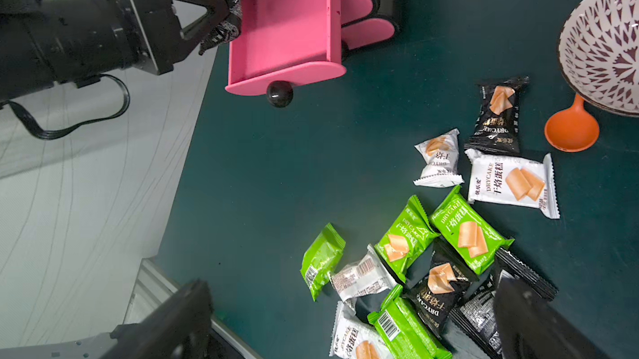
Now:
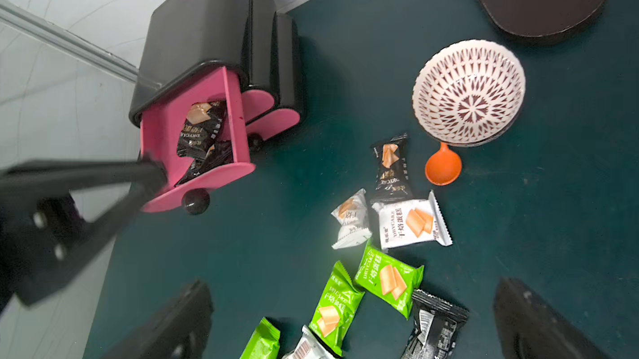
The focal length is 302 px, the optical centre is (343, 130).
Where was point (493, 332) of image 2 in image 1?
[584, 319]
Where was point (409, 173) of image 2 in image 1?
[520, 125]
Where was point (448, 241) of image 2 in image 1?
[554, 214]
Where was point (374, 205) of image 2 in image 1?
[468, 150]
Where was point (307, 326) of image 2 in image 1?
[372, 245]
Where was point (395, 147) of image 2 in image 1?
[511, 92]
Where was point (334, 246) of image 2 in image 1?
[415, 182]
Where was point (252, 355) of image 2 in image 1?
[318, 253]
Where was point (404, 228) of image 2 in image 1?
[502, 185]
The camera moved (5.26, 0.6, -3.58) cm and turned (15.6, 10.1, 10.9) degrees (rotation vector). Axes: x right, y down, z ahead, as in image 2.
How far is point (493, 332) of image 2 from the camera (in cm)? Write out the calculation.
Same point in image 1: (584, 319)
Lens distortion: small, but non-square pixels can throw off triangulation
Depth ≈ 28.1 cm
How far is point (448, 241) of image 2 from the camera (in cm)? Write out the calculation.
Same point in image 1: (554, 214)
Lens distortion: small, but non-square pixels can throw off triangulation
Depth ≈ 32.5 cm
